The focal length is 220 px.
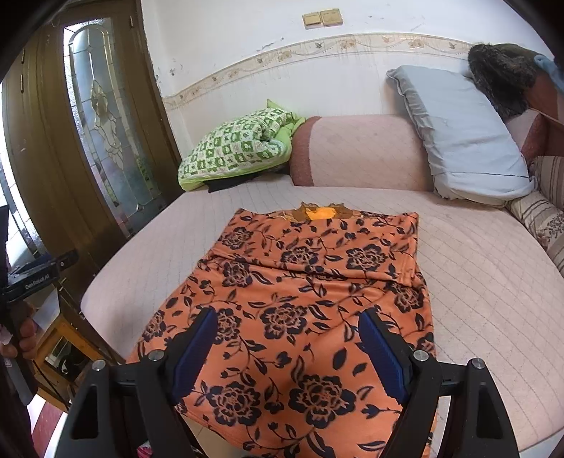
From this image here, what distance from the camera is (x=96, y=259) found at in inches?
32.90

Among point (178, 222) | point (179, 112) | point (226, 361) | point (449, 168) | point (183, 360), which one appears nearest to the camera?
point (183, 360)

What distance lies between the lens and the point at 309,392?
21.0 centimetres

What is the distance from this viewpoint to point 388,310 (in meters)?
0.28

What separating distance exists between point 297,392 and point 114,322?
1.469 ft

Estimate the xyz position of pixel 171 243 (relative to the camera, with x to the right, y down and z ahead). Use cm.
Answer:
(-33.5, 3.9, 61.3)

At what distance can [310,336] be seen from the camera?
0.28 metres

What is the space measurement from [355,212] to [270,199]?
301 millimetres

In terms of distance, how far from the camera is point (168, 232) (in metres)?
0.69

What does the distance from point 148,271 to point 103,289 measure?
7.85 inches

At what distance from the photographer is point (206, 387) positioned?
0.23 meters

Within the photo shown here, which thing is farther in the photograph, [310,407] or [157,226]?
[157,226]

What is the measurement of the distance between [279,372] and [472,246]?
17.95 inches

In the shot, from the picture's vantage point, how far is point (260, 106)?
3.311 ft

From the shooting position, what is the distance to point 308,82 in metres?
0.85

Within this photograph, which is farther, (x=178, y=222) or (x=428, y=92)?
(x=178, y=222)

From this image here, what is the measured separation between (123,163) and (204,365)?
1.18 meters

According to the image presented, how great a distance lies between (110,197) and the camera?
35.90 inches

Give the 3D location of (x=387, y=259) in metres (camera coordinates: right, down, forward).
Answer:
(0.187, 0.051, 0.358)

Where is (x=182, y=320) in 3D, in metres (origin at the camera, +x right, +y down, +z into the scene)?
(-0.178, 0.159, 0.340)

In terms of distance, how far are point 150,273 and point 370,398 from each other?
1.835 ft

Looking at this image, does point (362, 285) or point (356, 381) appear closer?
point (356, 381)

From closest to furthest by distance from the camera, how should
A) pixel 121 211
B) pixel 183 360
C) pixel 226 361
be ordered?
pixel 183 360
pixel 226 361
pixel 121 211
